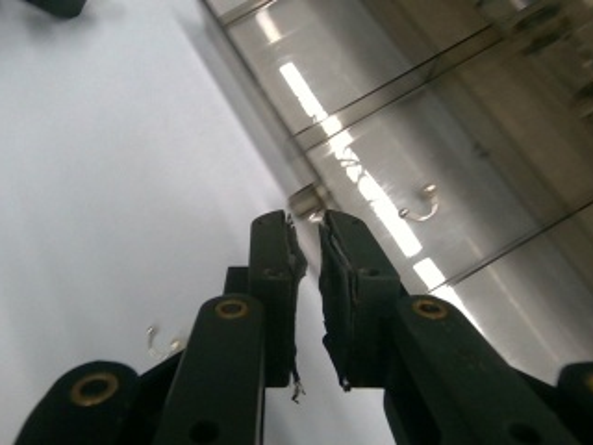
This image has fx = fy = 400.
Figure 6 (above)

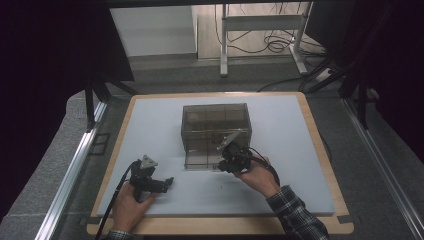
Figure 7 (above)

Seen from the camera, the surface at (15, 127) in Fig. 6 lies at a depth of 0.171 m.
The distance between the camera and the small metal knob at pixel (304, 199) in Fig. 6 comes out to 0.139 m.
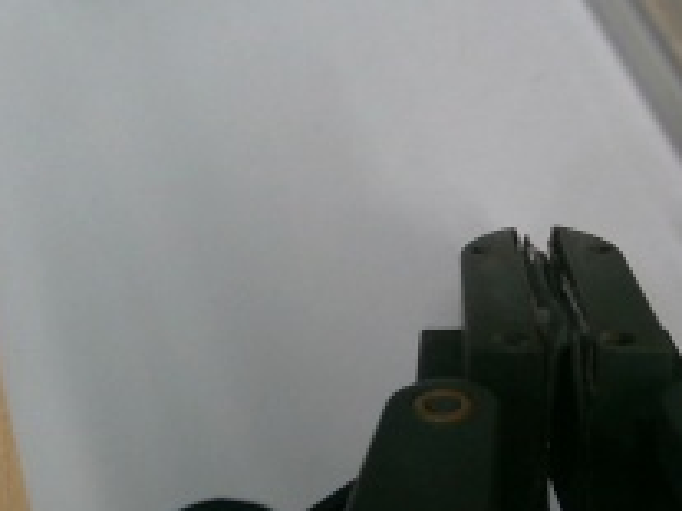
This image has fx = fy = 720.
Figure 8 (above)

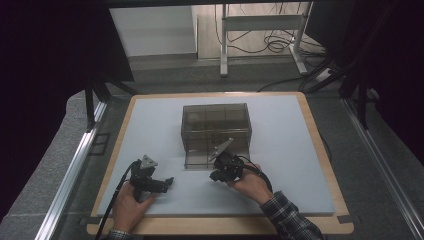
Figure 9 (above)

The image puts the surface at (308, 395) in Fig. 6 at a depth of 0.141 m.
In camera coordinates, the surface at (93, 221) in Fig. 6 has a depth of 0.159 m.
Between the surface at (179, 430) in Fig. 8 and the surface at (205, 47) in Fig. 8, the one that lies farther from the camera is the surface at (205, 47) in Fig. 8.
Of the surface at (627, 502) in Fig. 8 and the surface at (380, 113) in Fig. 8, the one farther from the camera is the surface at (380, 113) in Fig. 8.
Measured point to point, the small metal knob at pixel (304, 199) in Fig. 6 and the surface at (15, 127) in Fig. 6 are 0.136 m apart.
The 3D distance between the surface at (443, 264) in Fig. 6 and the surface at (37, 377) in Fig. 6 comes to 0.156 m.
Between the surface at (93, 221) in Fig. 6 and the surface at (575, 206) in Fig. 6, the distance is 0.186 m.
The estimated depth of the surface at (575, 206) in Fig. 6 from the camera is 0.155 m.
